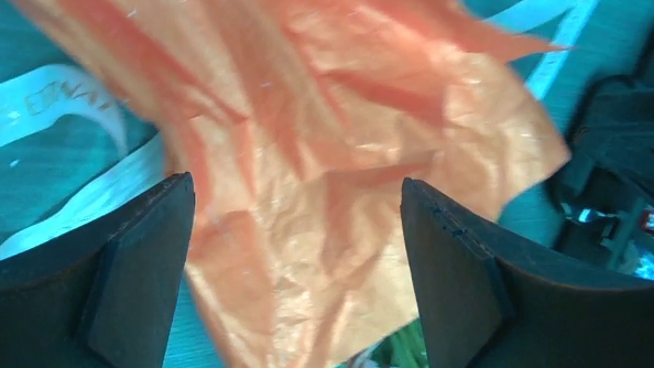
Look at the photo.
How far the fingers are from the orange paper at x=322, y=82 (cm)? About 9.0 cm
